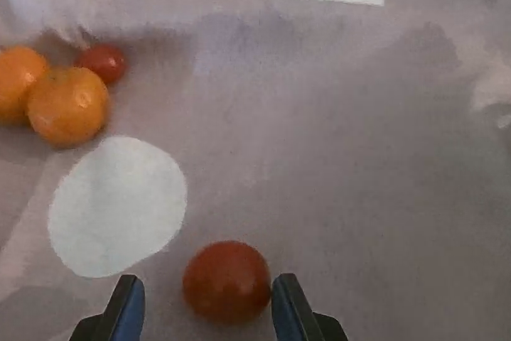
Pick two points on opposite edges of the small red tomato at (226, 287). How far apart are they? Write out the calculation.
True span: about 2.7 cm
Edge pixels: (226, 241), (226, 323)
Apparent span = 323 - 241 = 82 px
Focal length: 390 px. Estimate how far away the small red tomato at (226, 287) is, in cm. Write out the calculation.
Distance = focal length * true span / apparent span = 390 * 2.7 / 82 = 12.8 cm
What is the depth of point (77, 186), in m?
0.176
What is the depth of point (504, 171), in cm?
11.1
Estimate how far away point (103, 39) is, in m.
0.201
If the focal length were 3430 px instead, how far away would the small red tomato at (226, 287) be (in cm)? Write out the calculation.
Distance = focal length * true span / apparent span = 3430 * 2.7 / 82 = 112.9 cm
